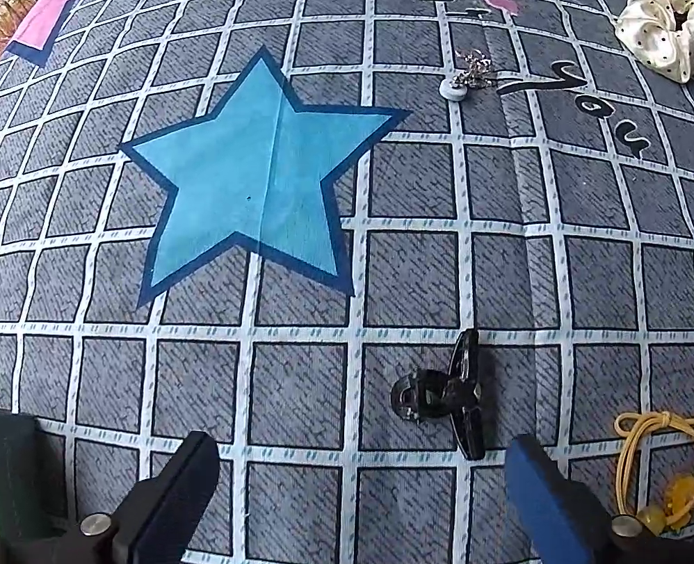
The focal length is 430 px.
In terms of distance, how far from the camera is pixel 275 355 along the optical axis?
15.2cm

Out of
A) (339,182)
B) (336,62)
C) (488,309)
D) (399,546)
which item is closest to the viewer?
(399,546)

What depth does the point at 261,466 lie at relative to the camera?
0.460 ft

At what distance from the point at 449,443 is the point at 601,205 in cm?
12.0

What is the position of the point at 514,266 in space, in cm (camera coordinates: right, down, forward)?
(6.4, -0.7, 15.7)

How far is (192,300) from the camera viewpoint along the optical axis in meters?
0.161

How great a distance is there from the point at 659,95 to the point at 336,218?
0.667 feet

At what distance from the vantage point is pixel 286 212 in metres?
0.169

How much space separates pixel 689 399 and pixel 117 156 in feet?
0.945

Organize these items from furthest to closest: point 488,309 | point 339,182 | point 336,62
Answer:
point 336,62
point 339,182
point 488,309

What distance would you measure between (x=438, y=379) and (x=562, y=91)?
0.160 metres

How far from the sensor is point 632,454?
12.7 cm

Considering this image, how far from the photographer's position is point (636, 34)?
0.604ft

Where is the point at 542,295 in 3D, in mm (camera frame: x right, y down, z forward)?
(75, 4, 153)

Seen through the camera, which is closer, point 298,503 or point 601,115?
point 298,503

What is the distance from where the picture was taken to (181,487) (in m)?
0.084

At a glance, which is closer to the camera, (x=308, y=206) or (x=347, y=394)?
(x=347, y=394)

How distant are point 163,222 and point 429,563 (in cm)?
17.1

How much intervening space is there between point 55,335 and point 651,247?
0.268m

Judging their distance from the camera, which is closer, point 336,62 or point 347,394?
point 347,394

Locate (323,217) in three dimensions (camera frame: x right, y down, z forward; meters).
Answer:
(-0.009, -0.025, 0.167)

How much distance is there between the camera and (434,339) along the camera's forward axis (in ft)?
0.492

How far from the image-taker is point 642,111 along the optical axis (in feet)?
0.590
